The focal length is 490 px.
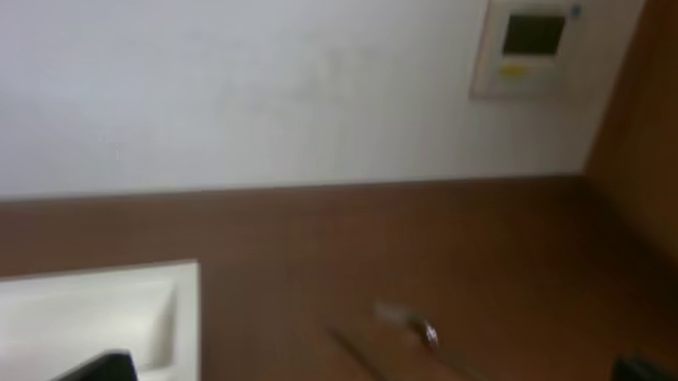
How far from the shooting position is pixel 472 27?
59.7cm

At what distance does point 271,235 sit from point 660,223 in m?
0.506

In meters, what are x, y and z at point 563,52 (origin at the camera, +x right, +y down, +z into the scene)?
(0.294, -0.181, 0.626)

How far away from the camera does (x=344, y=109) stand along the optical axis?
63.1 cm

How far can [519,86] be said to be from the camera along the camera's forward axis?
0.644m

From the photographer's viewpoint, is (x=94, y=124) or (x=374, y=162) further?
(x=374, y=162)

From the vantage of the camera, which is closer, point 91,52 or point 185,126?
point 91,52

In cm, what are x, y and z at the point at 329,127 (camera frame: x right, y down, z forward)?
(-1.2, -8.2, 64.3)

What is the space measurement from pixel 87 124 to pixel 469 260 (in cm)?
48.0

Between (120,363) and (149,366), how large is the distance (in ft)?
1.248

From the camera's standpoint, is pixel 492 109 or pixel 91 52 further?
pixel 492 109

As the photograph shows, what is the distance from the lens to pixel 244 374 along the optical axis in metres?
0.430

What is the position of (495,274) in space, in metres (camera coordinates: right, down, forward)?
(0.181, 0.097, 0.556)

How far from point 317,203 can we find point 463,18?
11.57 inches

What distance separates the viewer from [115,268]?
529 millimetres

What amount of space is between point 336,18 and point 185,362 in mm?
396

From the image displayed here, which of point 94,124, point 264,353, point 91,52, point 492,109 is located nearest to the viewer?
point 264,353

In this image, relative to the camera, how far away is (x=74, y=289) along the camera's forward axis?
43.5cm

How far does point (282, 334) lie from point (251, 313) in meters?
0.040

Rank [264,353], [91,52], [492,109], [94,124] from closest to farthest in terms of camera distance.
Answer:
[264,353]
[91,52]
[94,124]
[492,109]

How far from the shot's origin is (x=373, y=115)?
2.109 feet

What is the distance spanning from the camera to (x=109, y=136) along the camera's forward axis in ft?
1.991

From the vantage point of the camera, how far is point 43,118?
22.92 inches
